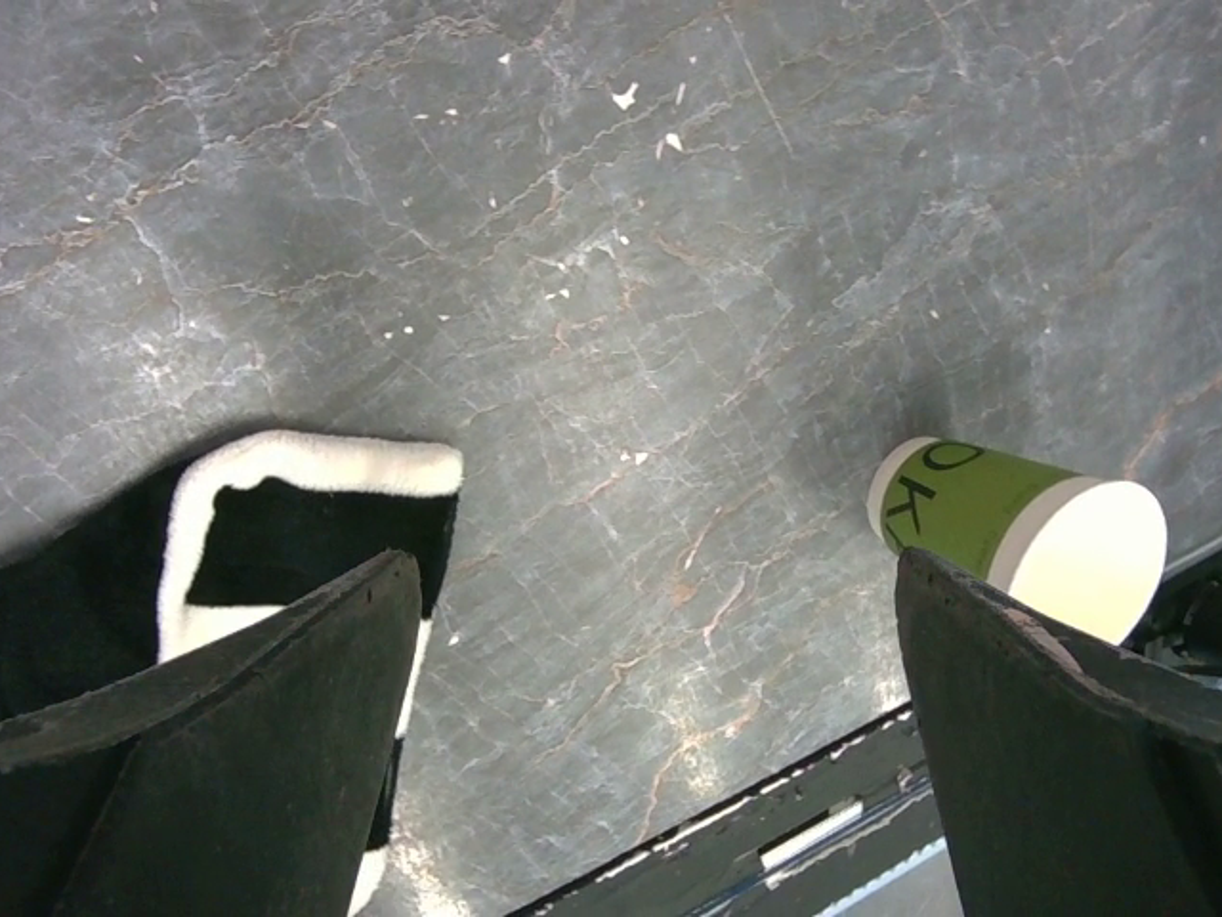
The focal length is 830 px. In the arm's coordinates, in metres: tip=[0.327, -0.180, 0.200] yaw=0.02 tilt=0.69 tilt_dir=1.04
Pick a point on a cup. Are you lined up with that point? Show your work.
Cup: at (1053, 533)
Spot straight below the gripper: (460, 374)
Error right in the image ≈ 0.203 m
Error up in the image ≈ -0.060 m
Image right, in the arm's axes = (cos(yaw), sin(yaw)) = (cos(0.02), sin(0.02)) = (1.000, 0.020)
Image up, in the arm's axes = (-sin(yaw), cos(yaw)) = (-0.020, 1.000)
Move = error right × image right + error up × image up = 0.203 × (1.000, 0.020) + (-0.060) × (-0.020, 1.000) = (0.204, -0.056) m
New position = tip + move = (0.327, -0.180) + (0.204, -0.056) = (0.531, -0.236) m
Distance to move = √(0.204² + (-0.056)²) = 0.212 m
Lined up (within 0.02 m)? 0.212 ≥ 0.02, so no
